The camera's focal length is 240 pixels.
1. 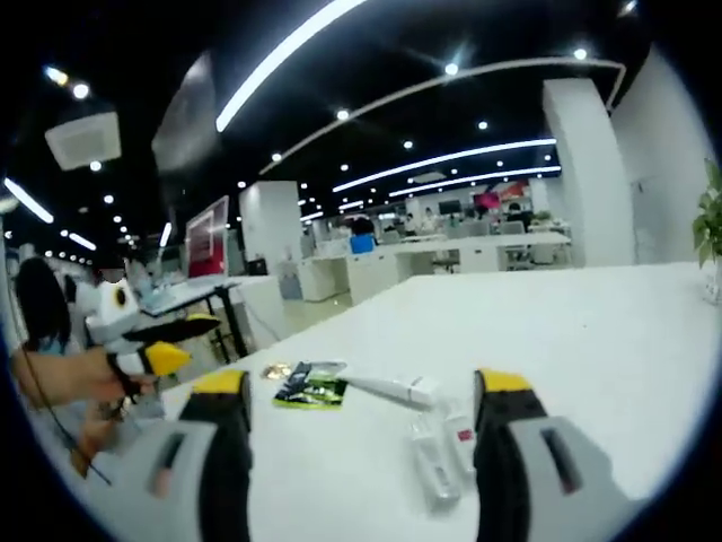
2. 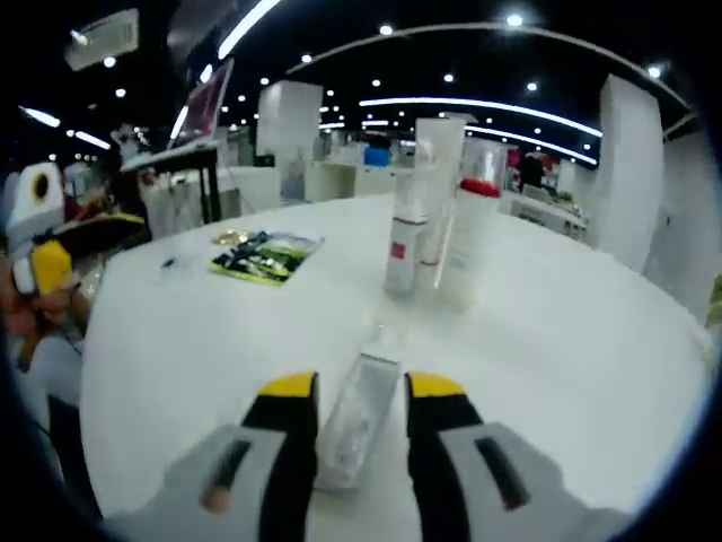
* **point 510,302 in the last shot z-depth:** 25 centimeters.
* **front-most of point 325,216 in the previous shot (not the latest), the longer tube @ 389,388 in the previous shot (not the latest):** The longer tube @ 389,388 in the previous shot (not the latest).
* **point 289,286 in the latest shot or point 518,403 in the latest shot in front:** Point 518,403 in the latest shot.
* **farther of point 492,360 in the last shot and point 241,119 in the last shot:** Point 241,119 in the last shot.
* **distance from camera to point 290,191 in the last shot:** 403 centimeters.
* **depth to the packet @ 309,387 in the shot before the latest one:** 36 centimeters.
